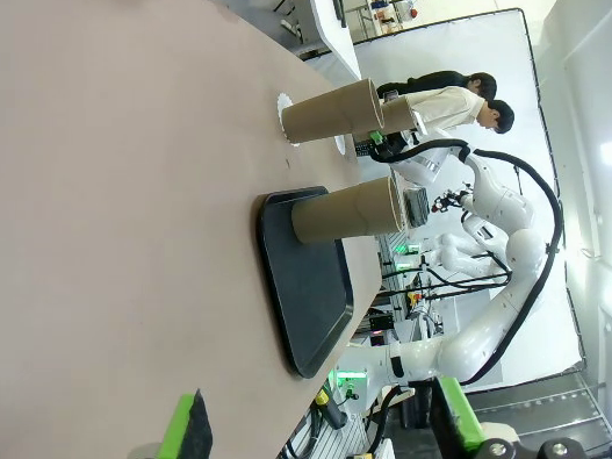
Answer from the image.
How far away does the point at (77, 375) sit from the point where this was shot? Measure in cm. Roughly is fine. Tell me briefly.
The estimated depth of the point at (77, 375) from the camera is 23 centimeters.
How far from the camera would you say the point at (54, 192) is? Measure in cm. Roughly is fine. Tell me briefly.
The z-distance from the camera to the point at (54, 192) is 25 centimeters.
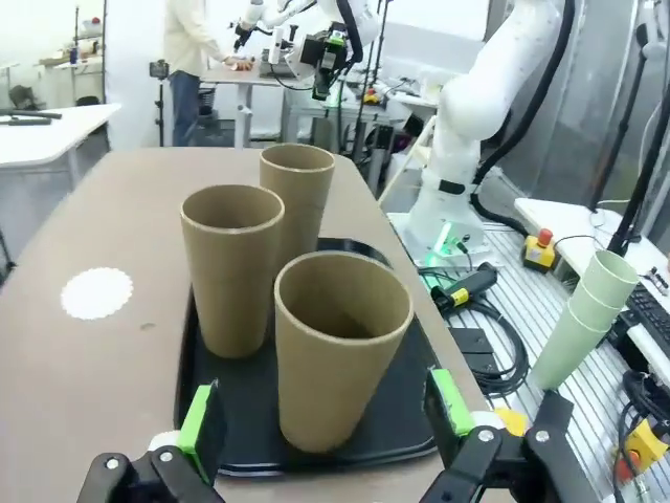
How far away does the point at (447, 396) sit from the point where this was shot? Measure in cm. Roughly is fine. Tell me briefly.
The estimated depth of the point at (447, 396) from the camera is 12 centimeters.
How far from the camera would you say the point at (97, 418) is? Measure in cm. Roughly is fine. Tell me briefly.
The z-distance from the camera to the point at (97, 418) is 28 centimeters.
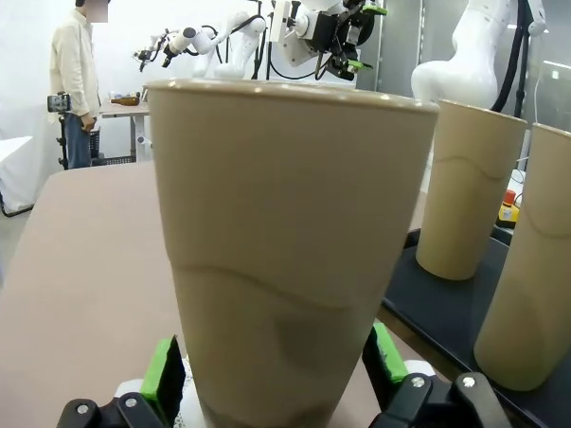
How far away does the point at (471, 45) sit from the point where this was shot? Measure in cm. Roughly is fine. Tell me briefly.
The estimated depth of the point at (471, 45) from the camera is 59 centimeters.
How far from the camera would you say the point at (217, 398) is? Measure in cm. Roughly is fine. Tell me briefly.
The z-distance from the camera to the point at (217, 398) is 10 centimeters.
